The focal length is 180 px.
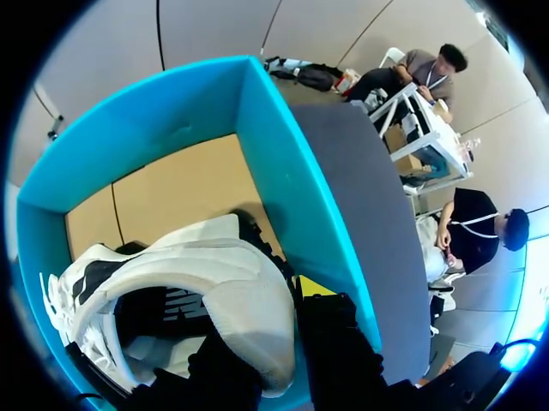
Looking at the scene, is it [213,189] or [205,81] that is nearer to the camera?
[205,81]

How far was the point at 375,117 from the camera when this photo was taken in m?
1.053

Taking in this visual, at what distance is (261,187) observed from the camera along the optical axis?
22.3 cm

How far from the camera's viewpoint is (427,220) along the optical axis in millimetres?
782

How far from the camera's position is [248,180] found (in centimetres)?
24.0

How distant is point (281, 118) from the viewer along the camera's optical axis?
4.72 inches

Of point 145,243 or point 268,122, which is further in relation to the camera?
point 145,243

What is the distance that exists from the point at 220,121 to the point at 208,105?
0.040 metres

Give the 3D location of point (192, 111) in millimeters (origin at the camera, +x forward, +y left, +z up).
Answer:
(157, 103, 109)

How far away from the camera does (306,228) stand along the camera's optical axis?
15.2 centimetres

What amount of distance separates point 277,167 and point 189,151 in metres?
0.148

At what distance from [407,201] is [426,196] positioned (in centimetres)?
164.9

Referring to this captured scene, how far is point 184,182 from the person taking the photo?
8.29 inches

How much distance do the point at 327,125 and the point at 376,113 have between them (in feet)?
3.411

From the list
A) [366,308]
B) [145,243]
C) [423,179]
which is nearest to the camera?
[366,308]

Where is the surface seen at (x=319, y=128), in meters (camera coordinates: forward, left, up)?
(0.307, -0.061, 0.154)

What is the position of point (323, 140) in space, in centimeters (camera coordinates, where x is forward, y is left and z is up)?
(30.4, -6.7, 12.6)

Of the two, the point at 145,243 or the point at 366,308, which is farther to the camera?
the point at 145,243

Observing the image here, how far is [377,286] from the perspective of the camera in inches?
11.22

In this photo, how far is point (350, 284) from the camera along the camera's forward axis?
119mm

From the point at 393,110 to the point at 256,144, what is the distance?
1.150 m

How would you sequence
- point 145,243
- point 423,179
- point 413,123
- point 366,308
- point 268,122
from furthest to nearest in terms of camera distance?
point 423,179
point 413,123
point 145,243
point 268,122
point 366,308

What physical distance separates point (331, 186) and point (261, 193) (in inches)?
4.88
